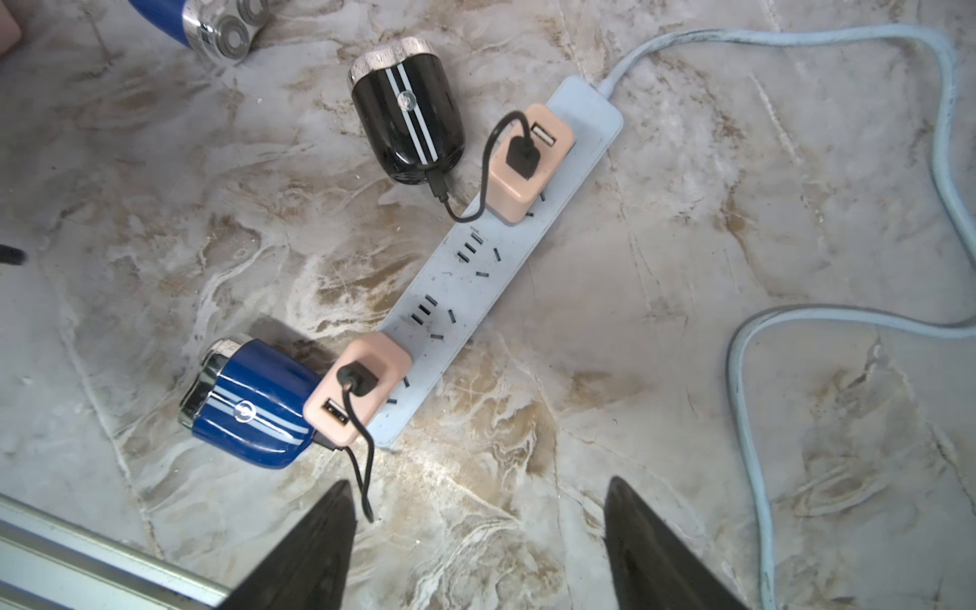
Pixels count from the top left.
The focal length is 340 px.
As viewed from the wrist camera, by how much is the adapter near (516, 181) above or below the gripper's line?
a) up 0.06 m b) down 0.06 m
Answer: a
With respect to the gripper, is the adapter near (516, 181) located on the left or on the right?
a) left b) right
Answer: b
What's the forward offset of the adapter near (516, 181) from the fingertips along the tool axis?
a) 0.05 m b) 0.10 m
Answer: b
My hand camera: how far up or down to the black shaver near (404, 102) from my aim?
a) down 0.10 m b) up 0.10 m
Answer: b
From the fingertips, how far forward (along the gripper axis) is the black shaver near (404, 102)?
a) 0.15 m b) 0.31 m
Answer: a
Left or right of the claw is the black shaver near (404, 102)?
a) left b) right
Answer: a
